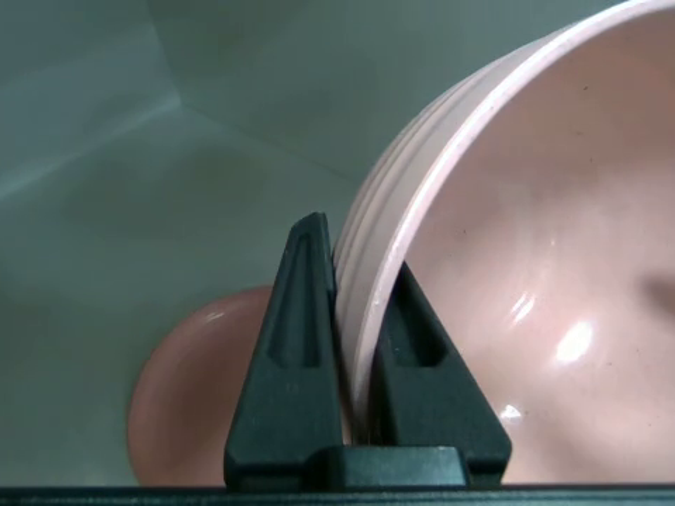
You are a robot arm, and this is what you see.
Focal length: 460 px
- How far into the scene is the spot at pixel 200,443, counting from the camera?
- 284 millimetres
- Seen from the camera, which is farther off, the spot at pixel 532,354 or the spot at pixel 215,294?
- The spot at pixel 215,294
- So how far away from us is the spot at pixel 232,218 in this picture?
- 475 millimetres
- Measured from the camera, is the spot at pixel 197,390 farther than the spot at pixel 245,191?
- No
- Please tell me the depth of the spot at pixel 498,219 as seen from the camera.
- 177 millimetres
